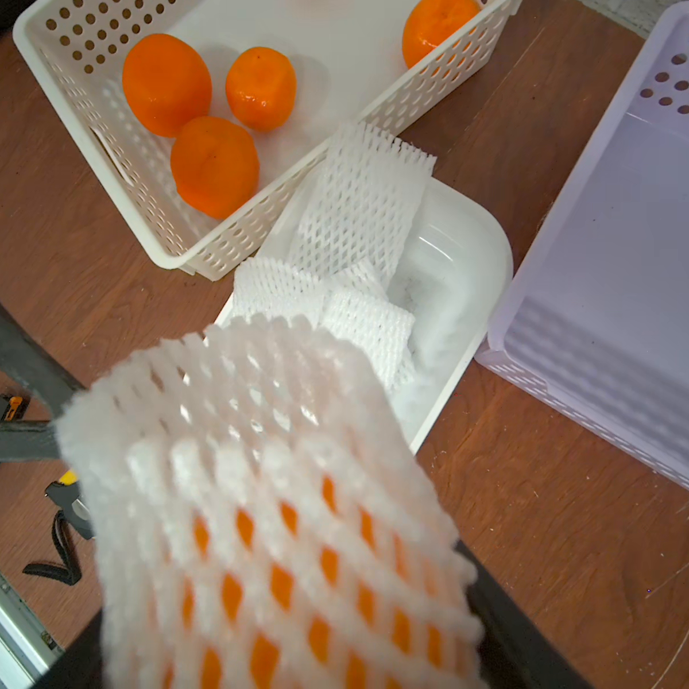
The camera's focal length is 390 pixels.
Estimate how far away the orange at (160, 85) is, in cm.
32.7
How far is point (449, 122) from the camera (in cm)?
33.6
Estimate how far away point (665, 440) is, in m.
0.29
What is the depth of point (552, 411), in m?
0.30
